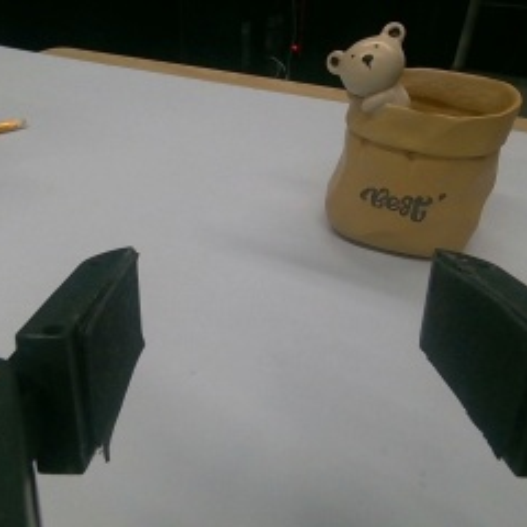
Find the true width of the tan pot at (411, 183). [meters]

0.072 meters

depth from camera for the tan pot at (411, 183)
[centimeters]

22.1 centimeters

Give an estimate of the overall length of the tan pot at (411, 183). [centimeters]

10.2 centimeters

